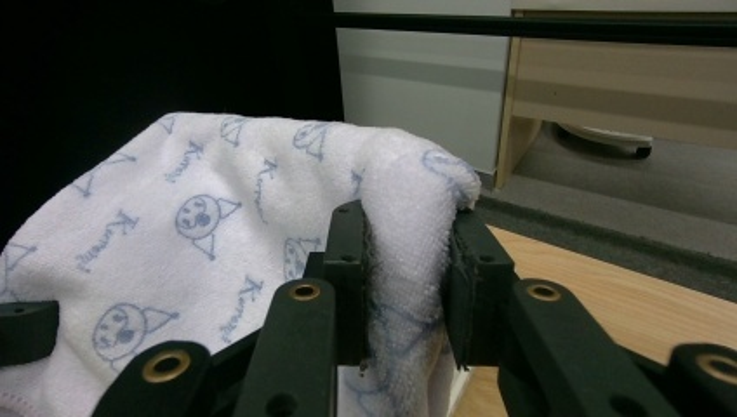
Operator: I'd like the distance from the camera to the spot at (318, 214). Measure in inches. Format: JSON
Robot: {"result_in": 5}
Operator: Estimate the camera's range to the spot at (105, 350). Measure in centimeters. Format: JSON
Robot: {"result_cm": 13}
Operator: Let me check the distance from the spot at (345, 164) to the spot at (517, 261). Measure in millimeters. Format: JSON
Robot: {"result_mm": 371}
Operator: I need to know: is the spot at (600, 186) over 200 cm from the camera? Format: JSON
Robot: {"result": false}
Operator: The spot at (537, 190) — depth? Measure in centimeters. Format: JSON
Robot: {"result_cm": 149}
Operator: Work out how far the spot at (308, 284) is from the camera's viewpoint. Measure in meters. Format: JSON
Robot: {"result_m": 0.07}
